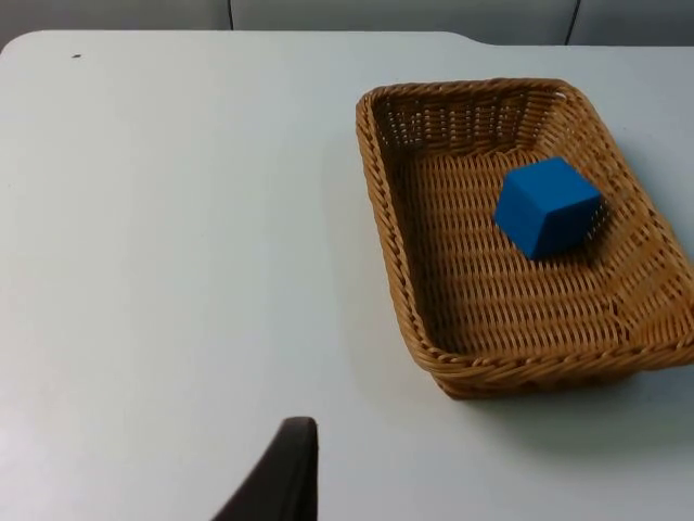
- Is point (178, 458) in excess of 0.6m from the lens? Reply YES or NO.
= NO
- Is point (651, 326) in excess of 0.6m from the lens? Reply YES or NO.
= NO
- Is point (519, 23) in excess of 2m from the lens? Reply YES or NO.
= NO
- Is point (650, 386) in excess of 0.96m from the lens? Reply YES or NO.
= NO
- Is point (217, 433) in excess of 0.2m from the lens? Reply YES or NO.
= YES
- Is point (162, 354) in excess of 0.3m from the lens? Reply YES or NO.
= YES
